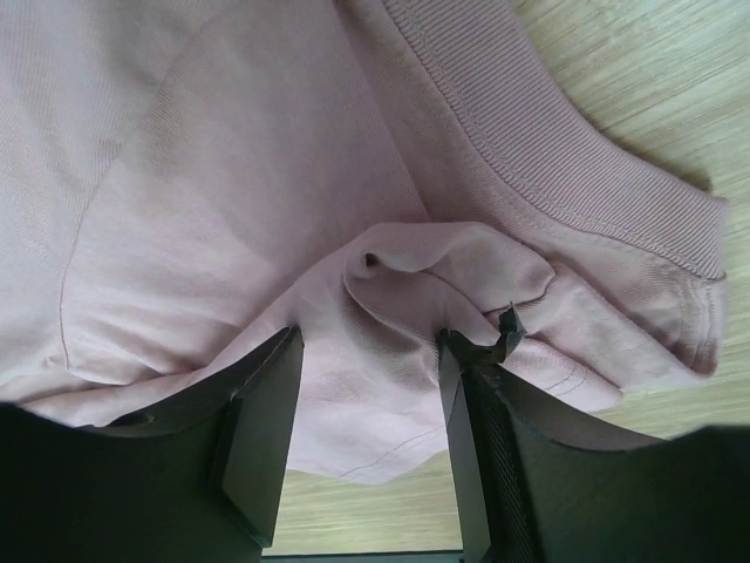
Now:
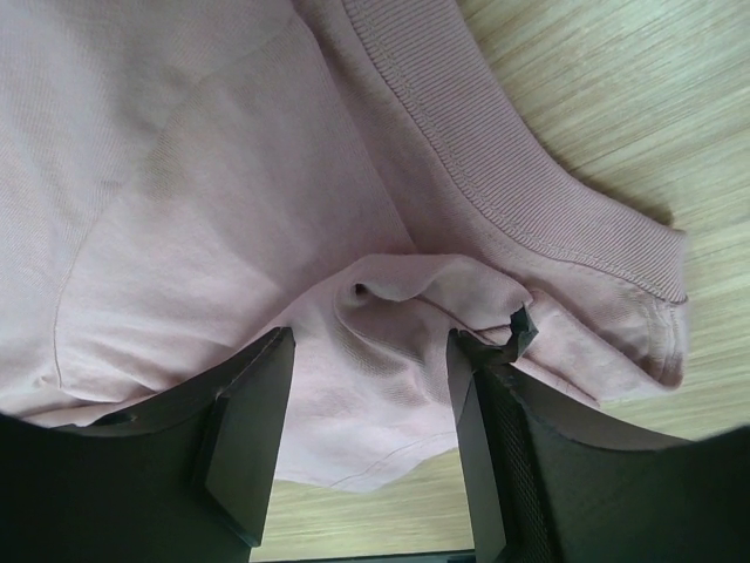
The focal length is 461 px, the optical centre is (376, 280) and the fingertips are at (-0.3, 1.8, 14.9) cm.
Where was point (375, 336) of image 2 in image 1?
[386, 312]
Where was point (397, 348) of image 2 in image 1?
[408, 326]
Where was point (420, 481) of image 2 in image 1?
[431, 475]
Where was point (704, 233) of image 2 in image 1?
[746, 204]
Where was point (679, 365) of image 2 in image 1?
[713, 352]
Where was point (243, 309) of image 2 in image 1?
[249, 285]
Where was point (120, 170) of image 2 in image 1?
[118, 128]
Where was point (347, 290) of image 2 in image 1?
[357, 261]
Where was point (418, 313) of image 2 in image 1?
[430, 289]
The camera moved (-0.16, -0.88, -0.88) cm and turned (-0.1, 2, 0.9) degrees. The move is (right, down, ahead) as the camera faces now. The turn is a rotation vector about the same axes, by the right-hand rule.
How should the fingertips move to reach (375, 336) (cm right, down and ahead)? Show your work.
Match in image 1: (386, 312)
Lens distortion: small
Without the rotation = (386, 312) rotated by (0.1, -2, -0.9) degrees = (370, 311)
Shift in y = 311 − 336 = -25 px
Pixels from centre = 311 − 280 = 31 px
Depth = (focal length × move down − pixels from centre × move ahead) / shift = (461 × (-0.88) − 31 × (-0.88)) / (-25) = (-405.68 − (-27.28)) / (-25) = -378.4 / (-25) = 15.1 cm
Right of the camera = (x − centre x) × depth / focal length = (375 − 376) × 15.1 / 461 = 0.0 cm
Down from the camera = (y − centre y) × depth / focal length = (336 − 280) × 15.1 / 461 = 1.8 cm
Offset = (right, down, depth) − fingertips = (0.0, 1.8, 15.1) − (-0.3, 1.8, 14.9) = (0.3, 0.0, 0.2) cm
If I closed now, would that point be between the fingertips? yes
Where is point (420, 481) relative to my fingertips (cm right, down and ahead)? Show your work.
Match in image 1: (431, 475)
Lens distortion: small
Without the rotation = (431, 475) rotated by (0.1, -2, -0.9) degrees = (418, 473)
Shift in y = 473 − 481 = -8 px, too small to triangulate
Depth ≈ 28.5 cm
Right of the camera = (x − centre x) × depth / focal length = (420 − 376) × 28.5 / 461 = 2.7 cm
Down from the camera = (y − centre y) × depth / focal length = (481 − 280) × 28.5 / 461 = 12.4 cm
Offset = (right, down, depth) − fingertips = (2.7, 12.4, 28.5) − (-0.3, 1.8, 14.9) = (3.0, 10.6, 13.6) cm
If I closed now, would that point be between the fingertips? no
